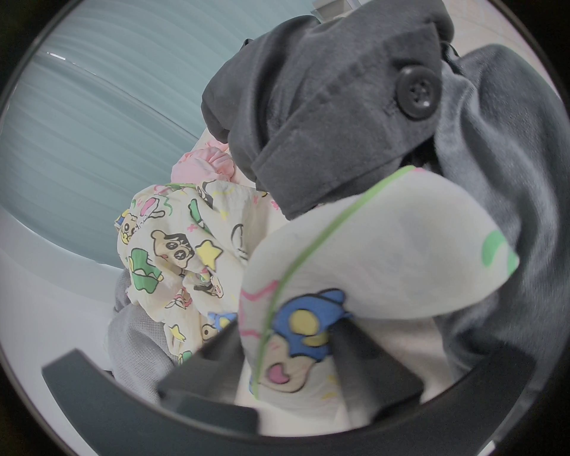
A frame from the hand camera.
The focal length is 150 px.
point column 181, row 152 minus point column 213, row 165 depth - 79.1 cm
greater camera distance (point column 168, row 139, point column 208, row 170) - Point column 168, row 139
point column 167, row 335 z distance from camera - 12.2 cm
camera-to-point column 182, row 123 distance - 83.2 cm
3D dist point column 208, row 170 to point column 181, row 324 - 15.9 cm
